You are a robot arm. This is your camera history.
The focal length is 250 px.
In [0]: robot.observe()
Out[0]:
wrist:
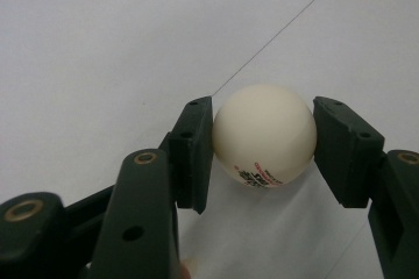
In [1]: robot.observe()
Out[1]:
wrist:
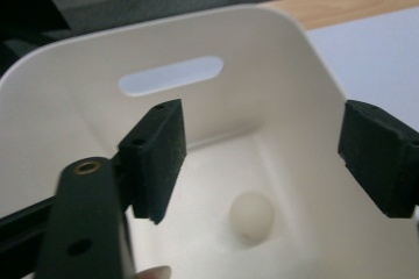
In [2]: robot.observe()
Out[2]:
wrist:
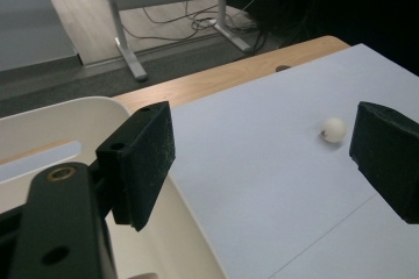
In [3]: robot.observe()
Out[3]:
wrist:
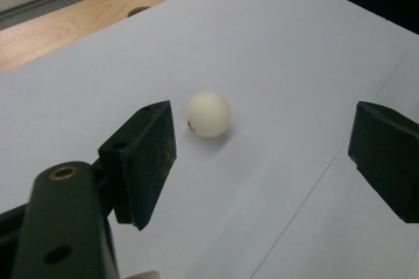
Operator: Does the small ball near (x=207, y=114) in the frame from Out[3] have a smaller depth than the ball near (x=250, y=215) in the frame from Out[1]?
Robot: yes
